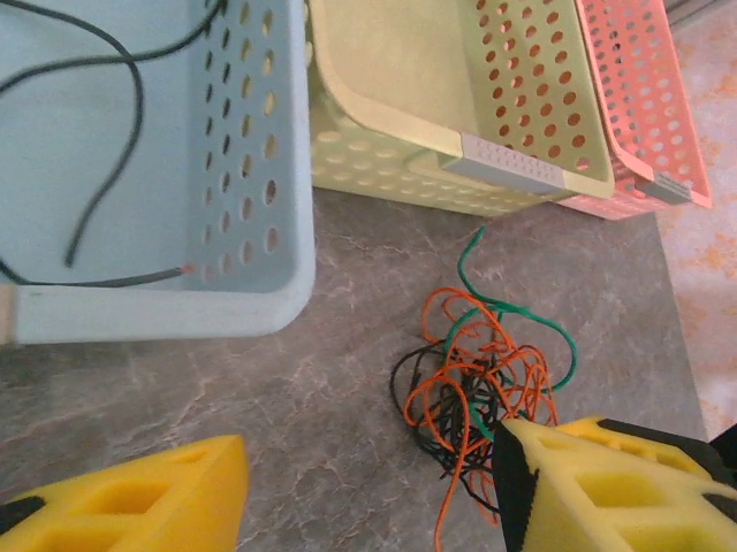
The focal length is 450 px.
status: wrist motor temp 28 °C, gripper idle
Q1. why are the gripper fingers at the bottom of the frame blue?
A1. They aren't blue, the gripper fingers are yellow with black parts.

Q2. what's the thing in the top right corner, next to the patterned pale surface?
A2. a pink perforated plastic basket

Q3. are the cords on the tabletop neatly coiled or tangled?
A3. They're tangled together in a loose pile.

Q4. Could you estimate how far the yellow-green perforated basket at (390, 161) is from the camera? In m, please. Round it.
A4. 0.20

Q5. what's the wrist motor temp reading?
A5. 28 °C

